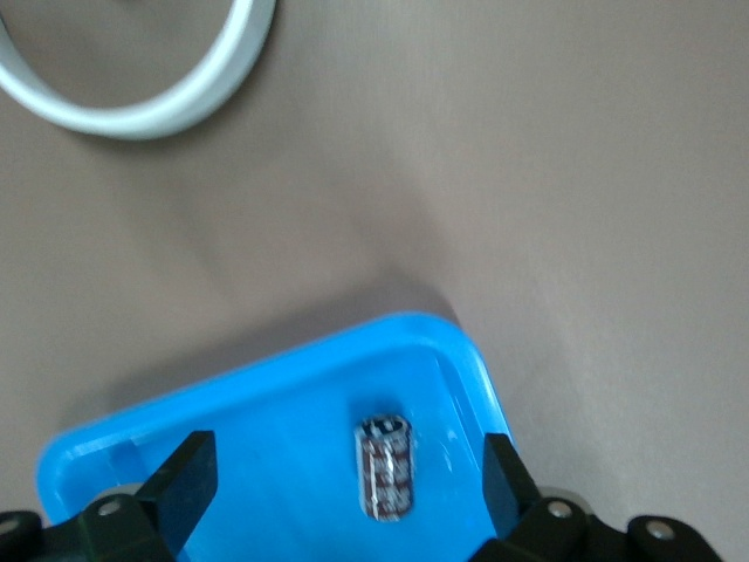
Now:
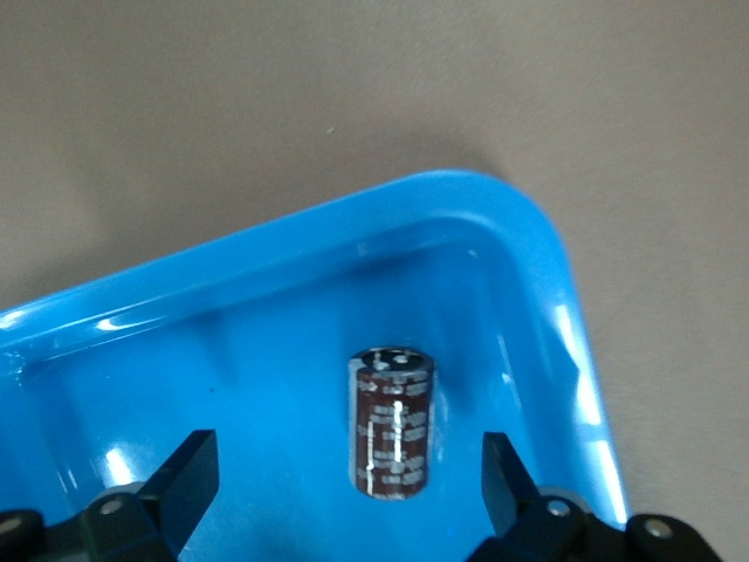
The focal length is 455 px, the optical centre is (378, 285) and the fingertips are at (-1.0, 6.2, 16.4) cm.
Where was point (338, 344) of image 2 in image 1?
[345, 420]
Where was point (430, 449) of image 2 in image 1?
[413, 484]
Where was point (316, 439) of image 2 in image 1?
[334, 483]
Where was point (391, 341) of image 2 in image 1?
[381, 415]
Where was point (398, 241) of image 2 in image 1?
[379, 356]
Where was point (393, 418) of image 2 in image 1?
[387, 466]
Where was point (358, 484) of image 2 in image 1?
[368, 511]
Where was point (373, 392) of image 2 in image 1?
[372, 450]
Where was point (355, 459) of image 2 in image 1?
[364, 495]
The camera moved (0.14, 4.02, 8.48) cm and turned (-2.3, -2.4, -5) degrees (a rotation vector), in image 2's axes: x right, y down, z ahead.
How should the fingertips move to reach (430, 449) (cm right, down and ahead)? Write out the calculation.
Match in image 1: (413, 484)
Lens distortion: small, but the shift is too small to rely on once the turn is undone
Depth ~ 16.3 cm
Right of the camera = (x - centre x) * depth / focal length = (430 - 378) * 16.3 / 455 = 1.9 cm
Down from the camera = (y - centre y) * depth / focal length = (449 - 285) * 16.3 / 455 = 5.9 cm
From the fingertips = (right, down, depth) - fingertips = (1.9, 5.9, 16.3) - (-1.0, 6.2, 16.4) = (2.9, -0.3, -0.1) cm
If I closed now, would that point be between the fingertips? maybe
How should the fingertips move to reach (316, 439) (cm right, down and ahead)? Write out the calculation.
Match in image 1: (334, 483)
Lens distortion: small
With the camera's turn undone = (334, 483) rotated by (2.3, 2.4, 5) degrees = (338, 457)
Disparity in x = 338 - 316 = 22 px
Pixels from centre = 338 - 378 = -40 px
Depth = (focal length * move right - pixels from centre * move ahead) / disparity = (455 * 0.14 - (-40) * 8.48) / 22 = (63.7 - (-339.2)) / 22 = 402.9 / 22 = 18.3 cm
Right of the camera = (x - centre x) * depth / focal length = (316 - 378) * 18.3 / 455 = -2.5 cm
Down from the camera = (y - centre y) * depth / focal length = (439 - 285) * 18.3 / 455 = 6.2 cm
From the fingertips = (right, down, depth) - fingertips = (-2.5, 6.2, 18.3) - (-1.0, 6.2, 16.4) = (-1.5, 0.0, 1.9) cm
If I closed now, would that point be between the fingertips? no
